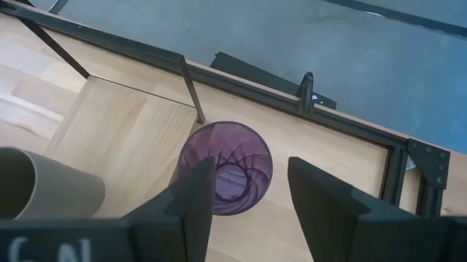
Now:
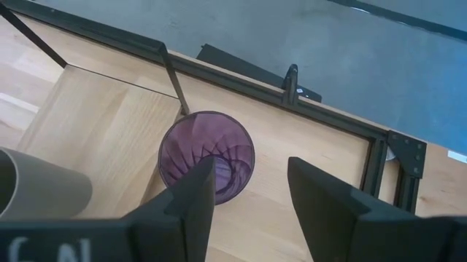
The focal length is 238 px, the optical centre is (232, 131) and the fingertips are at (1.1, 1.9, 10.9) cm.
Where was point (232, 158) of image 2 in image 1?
[248, 166]
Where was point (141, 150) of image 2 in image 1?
[159, 157]
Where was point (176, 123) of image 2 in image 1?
[195, 132]
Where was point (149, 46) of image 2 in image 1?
[168, 59]
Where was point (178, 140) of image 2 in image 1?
[196, 149]
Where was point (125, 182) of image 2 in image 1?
[143, 188]
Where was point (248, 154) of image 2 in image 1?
[265, 163]
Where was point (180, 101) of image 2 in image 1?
[197, 110]
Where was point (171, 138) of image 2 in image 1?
[190, 147]
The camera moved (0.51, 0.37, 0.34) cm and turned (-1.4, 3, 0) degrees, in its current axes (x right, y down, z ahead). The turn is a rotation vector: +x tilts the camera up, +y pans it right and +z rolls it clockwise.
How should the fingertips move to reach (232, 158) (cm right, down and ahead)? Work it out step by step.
Match in image 1: (248, 166)
Lens distortion: small
With the camera's turn undone = (248, 166) rotated by (1.4, -3, 0) degrees = (235, 160)
Parallax in x = 235 - 232 = 3 px, too small to triangulate
Depth ≈ 24.3 cm
Right of the camera = (x - centre x) × depth / focal length = (232 - 232) × 24.3 / 238 = 0.0 cm
Down from the camera = (y - centre y) × depth / focal length = (158 - 131) × 24.3 / 238 = 2.8 cm
Offset = (right, down, depth) - fingertips = (0.0, 2.8, 24.3) - (1.1, 1.9, 10.9) = (-1.1, 0.9, 13.4) cm
If I closed now, would that point be between the fingertips? no
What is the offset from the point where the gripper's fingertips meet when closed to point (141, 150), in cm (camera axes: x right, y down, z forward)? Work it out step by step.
Match in image 1: (159, 157)
Lens distortion: small
With the camera's turn undone = (159, 157) rotated by (1.4, -3, 0) degrees = (145, 152)
Parallax in x = 145 - 141 = 4 px, too small to triangulate
Depth ≈ 33.6 cm
Right of the camera ≈ -13.0 cm
Down from the camera ≈ 2.7 cm
Offset = (right, down, depth) - fingertips = (-13.0, 2.7, 33.6) - (1.1, 1.9, 10.9) = (-14.1, 0.8, 22.7) cm
If I closed now, would that point be between the fingertips? no
